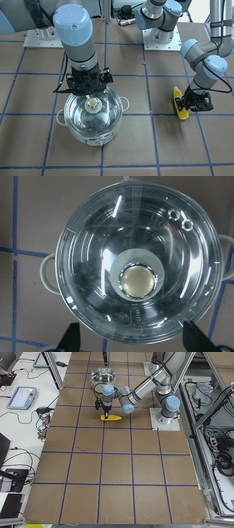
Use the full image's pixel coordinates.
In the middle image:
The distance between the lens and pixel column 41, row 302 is 42.0 cm.
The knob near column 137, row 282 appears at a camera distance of 19.1 cm.
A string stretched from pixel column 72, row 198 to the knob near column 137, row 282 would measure 26.9 cm.
